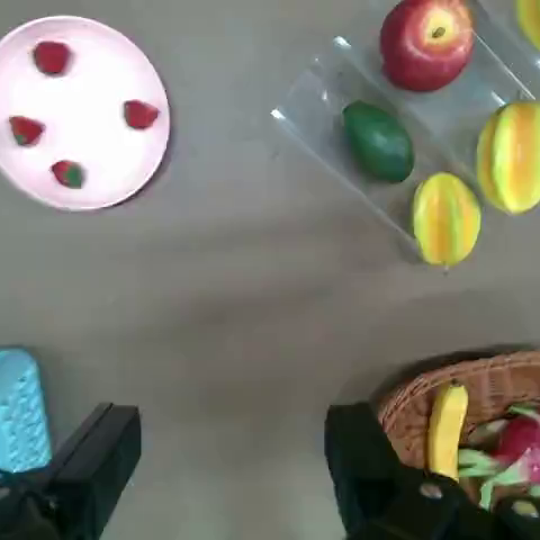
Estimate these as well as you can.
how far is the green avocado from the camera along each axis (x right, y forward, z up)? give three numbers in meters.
[0.118, 0.445, 0.137]
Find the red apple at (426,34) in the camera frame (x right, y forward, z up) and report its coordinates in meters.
[0.133, 0.355, 0.198]
